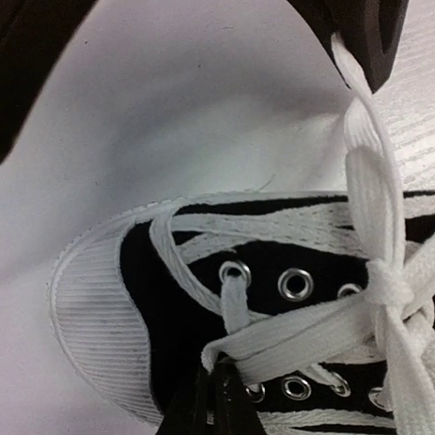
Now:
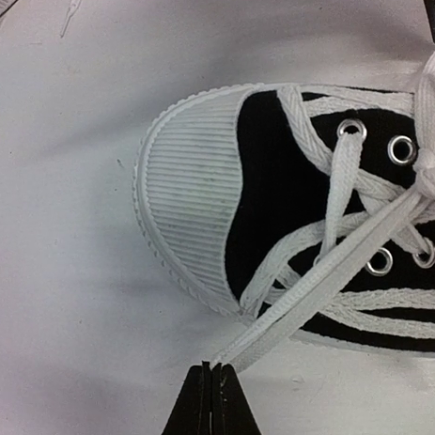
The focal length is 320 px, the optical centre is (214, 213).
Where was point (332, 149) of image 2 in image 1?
[219, 296]
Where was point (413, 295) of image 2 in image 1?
[339, 415]
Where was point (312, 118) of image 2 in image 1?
[190, 265]
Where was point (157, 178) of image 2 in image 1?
[71, 335]
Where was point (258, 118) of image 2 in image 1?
[139, 267]
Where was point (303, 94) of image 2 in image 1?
[175, 234]
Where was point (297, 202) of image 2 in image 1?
[200, 347]
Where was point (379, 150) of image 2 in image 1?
[268, 290]
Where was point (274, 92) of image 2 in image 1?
[147, 231]
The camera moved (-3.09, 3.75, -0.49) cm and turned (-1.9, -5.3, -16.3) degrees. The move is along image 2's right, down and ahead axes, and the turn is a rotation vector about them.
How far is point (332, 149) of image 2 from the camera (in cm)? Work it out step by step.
Match in image 1: (219, 296)
Lens distortion: too large to triangulate
Depth ~ 8.6 cm
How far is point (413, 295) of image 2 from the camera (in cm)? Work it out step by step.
Match in image 1: (339, 415)
Lens distortion: too large to triangulate
Depth ~ 7.4 cm
